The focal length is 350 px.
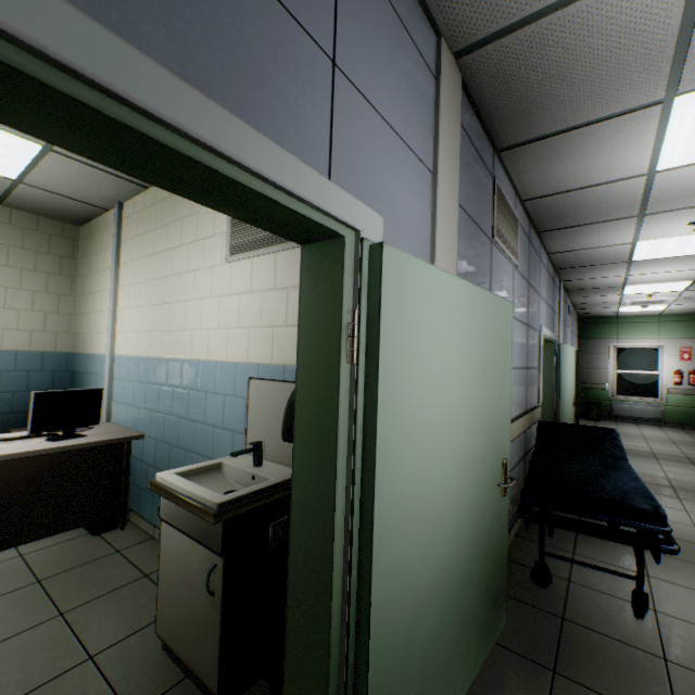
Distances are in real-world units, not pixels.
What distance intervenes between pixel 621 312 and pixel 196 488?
40.2 ft

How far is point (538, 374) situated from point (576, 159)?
275cm

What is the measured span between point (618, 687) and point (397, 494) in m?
1.83

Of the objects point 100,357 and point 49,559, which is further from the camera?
point 100,357

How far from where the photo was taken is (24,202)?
13.0ft

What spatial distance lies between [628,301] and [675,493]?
16.8ft

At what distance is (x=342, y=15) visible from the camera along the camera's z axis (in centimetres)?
114

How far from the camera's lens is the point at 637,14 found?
5.26 ft

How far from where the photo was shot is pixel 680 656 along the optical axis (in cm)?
202

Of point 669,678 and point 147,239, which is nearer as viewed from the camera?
point 669,678

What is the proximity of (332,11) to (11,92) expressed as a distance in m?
0.99

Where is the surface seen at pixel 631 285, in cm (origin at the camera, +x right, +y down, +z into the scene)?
(555, -122, 680)

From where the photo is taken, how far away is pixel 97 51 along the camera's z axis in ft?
1.87

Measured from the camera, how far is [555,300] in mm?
6172

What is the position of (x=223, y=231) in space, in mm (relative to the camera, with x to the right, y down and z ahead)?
(-970, -902, 2711)

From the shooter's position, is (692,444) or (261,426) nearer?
(261,426)

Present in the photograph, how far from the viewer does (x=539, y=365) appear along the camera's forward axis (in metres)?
4.60

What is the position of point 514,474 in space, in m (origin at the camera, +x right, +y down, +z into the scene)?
(1.66, 1.26, 3.45)

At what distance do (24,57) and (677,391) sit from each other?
13860 millimetres

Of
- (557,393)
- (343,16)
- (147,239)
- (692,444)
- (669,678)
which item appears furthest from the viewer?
(692,444)

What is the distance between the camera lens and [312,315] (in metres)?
1.23

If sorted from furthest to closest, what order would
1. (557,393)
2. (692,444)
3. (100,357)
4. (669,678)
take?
(692,444) → (557,393) → (100,357) → (669,678)

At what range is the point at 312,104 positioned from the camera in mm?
1031
